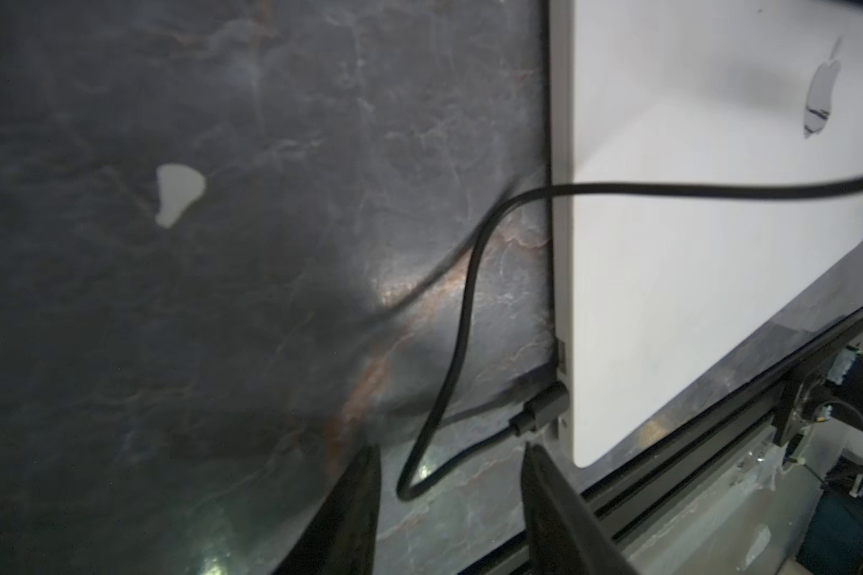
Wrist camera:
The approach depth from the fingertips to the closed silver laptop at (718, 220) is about 2.6 inches.
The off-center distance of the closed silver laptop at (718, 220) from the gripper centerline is 4.1 inches right.
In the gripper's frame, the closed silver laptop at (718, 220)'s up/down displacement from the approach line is 1.5 inches up.
